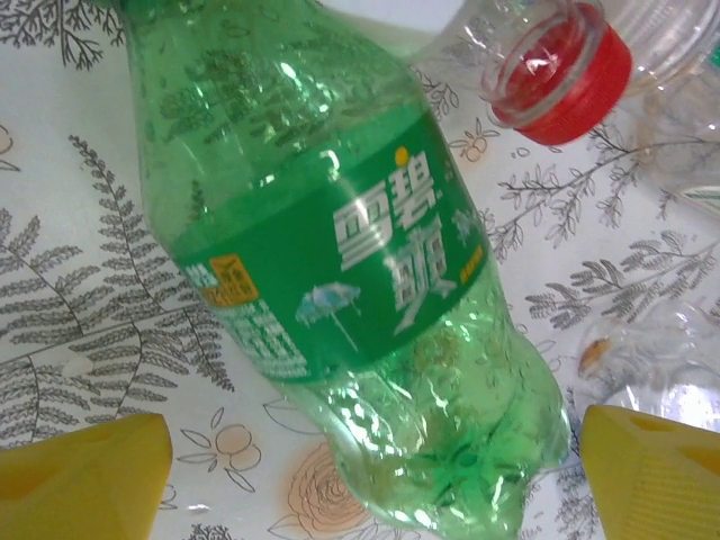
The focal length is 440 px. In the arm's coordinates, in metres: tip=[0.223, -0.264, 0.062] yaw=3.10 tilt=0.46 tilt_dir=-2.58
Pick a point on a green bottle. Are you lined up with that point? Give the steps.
Green bottle: pixel (339, 281)
Going straight down, the gripper lands at: (372, 431)
Gap right in the image ≈ -0.011 m
Gap up in the image ≈ 0.037 m
Image right, in the arm's axes = (cos(yaw), sin(yaw)) = (cos(3.10), sin(3.10)) = (-0.999, 0.042)
Image up, in the arm's axes = (-sin(yaw), cos(yaw)) = (-0.042, -0.999)
Move = gap right × image right + gap up × image up = -0.011 × (-0.999, 0.042) + 0.037 × (-0.042, -0.999) = (0.009, -0.037) m
New position = tip + move = (0.223, -0.264) + (0.009, -0.037) = (0.232, -0.301) m
Distance to move = √(0.009² + (-0.037)²) = 0.038 m
Lined up (within 0.02 m)? 0.038 ≥ 0.02, so no
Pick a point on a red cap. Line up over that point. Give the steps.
Red cap: pixel (557, 72)
Going straight down, the gripper lands at: (372, 431)
Gap right in the image ≈ 0.045 m
Gap up in the image ≈ 0.075 m
Image right, in the arm's axes = (cos(yaw), sin(yaw)) = (cos(3.10), sin(3.10)) = (-0.999, 0.042)
Image up, in the arm's axes = (-sin(yaw), cos(yaw)) = (-0.042, -0.999)
Move = gap right × image right + gap up × image up = 0.045 × (-0.999, 0.042) + 0.075 × (-0.042, -0.999) = (-0.048, -0.073) m
New position = tip + move = (0.223, -0.264) + (-0.048, -0.073) = (0.175, -0.337) m
Distance to move = √((-0.048)² + (-0.073)²) = 0.087 m
Already lined up (within 0.02 m)? 0.087 ≥ 0.02, so no
